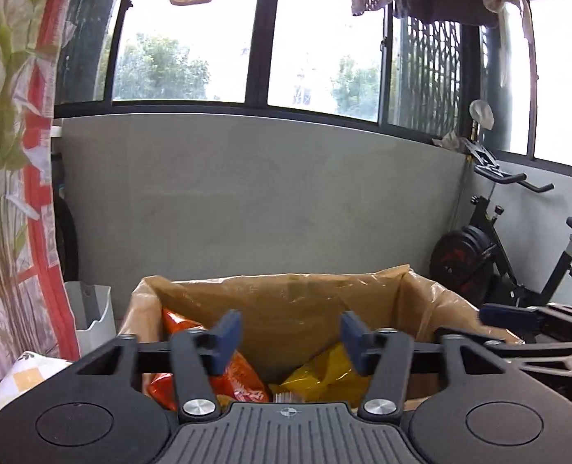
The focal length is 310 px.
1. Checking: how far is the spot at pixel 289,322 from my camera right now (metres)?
around 0.31 m
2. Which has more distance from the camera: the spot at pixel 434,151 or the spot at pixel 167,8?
the spot at pixel 434,151
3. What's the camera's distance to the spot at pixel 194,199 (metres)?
around 1.33 m
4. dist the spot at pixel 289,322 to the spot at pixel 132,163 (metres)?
around 1.18 m
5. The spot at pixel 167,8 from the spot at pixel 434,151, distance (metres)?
around 1.69 m
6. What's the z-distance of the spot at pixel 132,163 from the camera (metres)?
around 1.20 m
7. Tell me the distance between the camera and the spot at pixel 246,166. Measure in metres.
around 1.37 m
